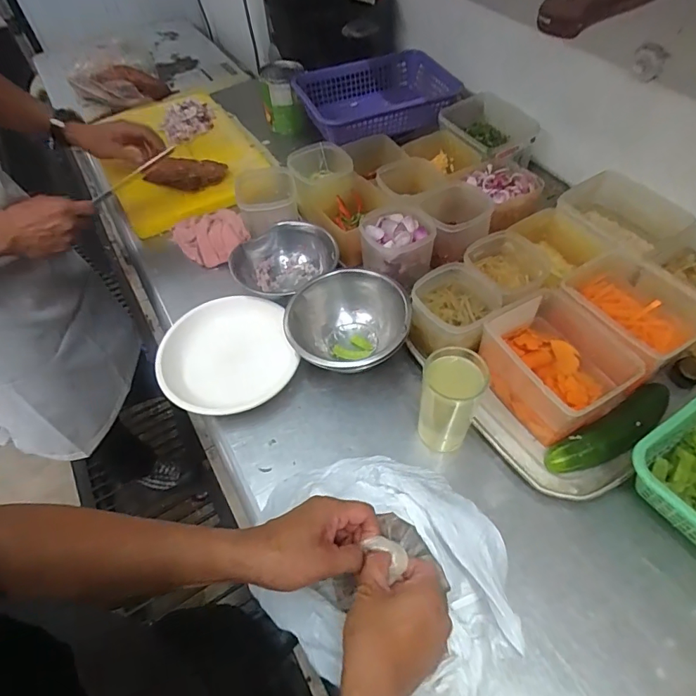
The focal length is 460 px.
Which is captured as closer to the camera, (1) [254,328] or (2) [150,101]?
(1) [254,328]

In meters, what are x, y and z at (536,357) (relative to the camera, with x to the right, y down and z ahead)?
(0.257, 0.013, 0.627)

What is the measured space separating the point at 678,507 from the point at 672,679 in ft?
0.531

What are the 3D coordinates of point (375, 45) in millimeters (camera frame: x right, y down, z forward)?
(66, -714, 1083)

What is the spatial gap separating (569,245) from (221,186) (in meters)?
0.680

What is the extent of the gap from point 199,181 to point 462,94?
56.8 cm

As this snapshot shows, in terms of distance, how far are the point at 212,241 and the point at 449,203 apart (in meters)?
0.421

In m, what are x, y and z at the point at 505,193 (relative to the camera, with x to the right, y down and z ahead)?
(0.273, -0.267, 0.795)

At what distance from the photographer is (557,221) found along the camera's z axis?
0.754 meters

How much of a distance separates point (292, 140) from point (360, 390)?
770 millimetres

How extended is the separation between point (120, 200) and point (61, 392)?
17.40 inches

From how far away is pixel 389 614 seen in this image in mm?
378

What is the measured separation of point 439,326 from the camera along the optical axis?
588 millimetres

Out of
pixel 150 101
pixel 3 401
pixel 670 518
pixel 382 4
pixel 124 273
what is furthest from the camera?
pixel 124 273

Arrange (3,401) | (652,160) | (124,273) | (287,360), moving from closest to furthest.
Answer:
(287,360), (652,160), (3,401), (124,273)

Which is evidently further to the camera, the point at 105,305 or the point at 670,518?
the point at 105,305

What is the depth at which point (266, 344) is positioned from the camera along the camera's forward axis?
67.2cm

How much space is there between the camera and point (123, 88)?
1.293 metres

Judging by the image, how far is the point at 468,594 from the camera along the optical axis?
0.448 metres

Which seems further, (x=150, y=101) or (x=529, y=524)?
(x=150, y=101)

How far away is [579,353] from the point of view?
24.18 inches

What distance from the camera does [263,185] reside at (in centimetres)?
83.9

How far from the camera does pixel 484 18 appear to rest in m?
1.035
